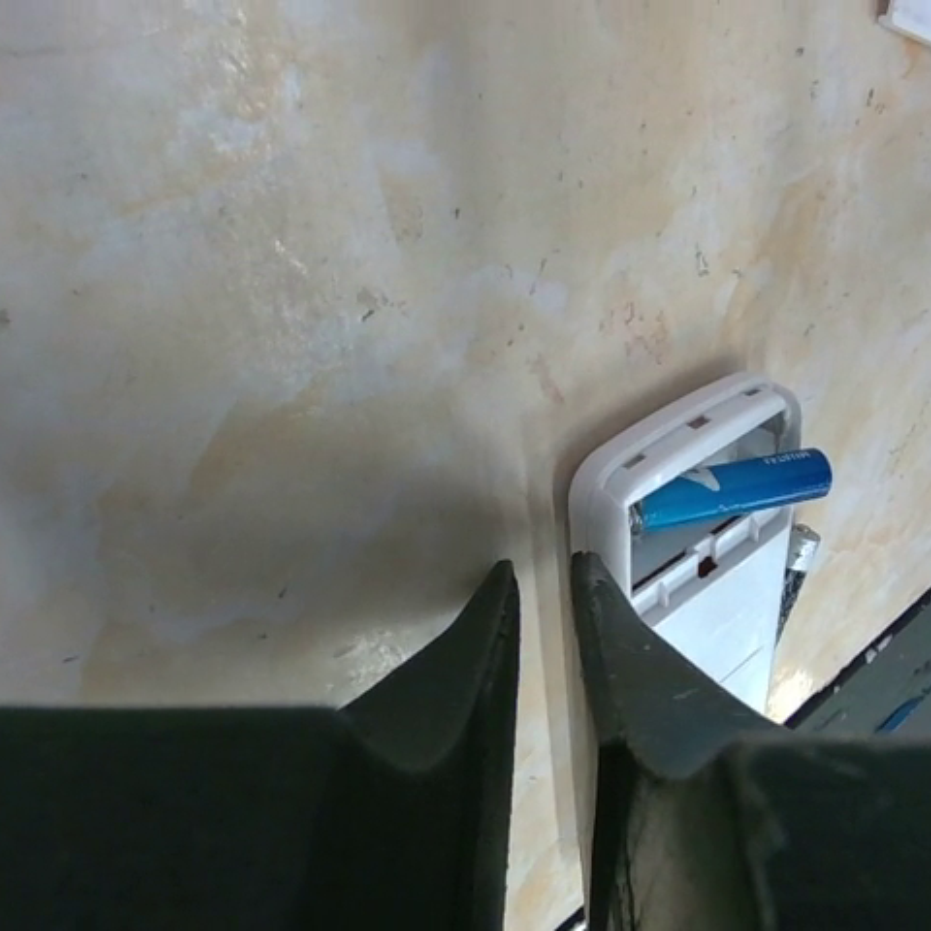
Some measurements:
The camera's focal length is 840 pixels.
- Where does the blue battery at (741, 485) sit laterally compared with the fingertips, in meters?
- Right by 0.04 meters.
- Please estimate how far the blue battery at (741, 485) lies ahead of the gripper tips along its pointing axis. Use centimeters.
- 2 centimeters.
